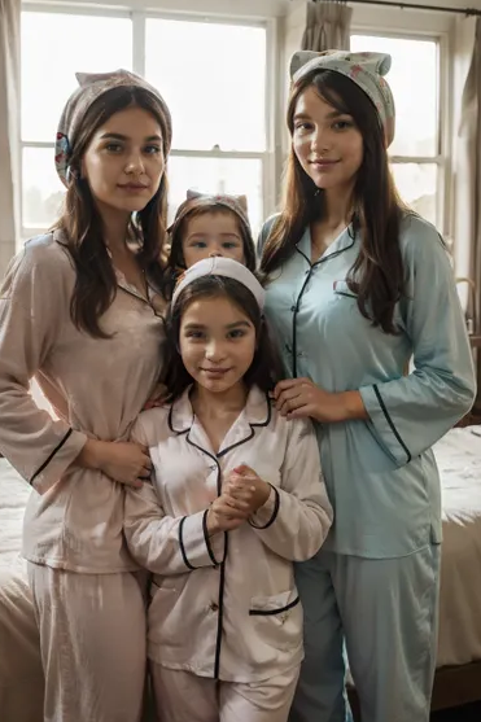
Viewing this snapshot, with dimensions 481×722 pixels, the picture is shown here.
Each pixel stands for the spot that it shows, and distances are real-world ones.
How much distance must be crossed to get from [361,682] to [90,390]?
2.60 feet

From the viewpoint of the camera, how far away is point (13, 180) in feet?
12.0

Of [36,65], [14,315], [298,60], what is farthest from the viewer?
[36,65]

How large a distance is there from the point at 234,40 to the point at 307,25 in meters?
0.38

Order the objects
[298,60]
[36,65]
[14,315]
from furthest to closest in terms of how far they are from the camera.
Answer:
[36,65]
[298,60]
[14,315]

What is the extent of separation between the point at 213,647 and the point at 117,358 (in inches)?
21.3

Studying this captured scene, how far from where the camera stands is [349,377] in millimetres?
1698

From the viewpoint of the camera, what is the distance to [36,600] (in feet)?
5.20

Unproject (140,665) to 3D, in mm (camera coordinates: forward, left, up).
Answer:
(1564, 179, -546)

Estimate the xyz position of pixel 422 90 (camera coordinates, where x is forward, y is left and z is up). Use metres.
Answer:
(4.51, -0.95, 1.42)

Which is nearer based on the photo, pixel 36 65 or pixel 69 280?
pixel 69 280

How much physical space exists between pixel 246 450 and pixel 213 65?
2.97 metres

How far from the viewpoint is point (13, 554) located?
2079mm

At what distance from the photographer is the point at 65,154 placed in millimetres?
1626

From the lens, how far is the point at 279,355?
1770 mm

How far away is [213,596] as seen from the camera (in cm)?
156

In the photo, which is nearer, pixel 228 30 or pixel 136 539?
pixel 136 539

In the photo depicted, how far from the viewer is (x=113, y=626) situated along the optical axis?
1530mm

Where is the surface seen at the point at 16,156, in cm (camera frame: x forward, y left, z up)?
(368, 97, 88)

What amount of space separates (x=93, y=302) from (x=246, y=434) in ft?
1.22

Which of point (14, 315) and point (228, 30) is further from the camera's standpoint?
point (228, 30)

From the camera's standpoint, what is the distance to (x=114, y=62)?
3927 millimetres

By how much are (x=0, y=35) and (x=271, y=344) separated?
2459 millimetres
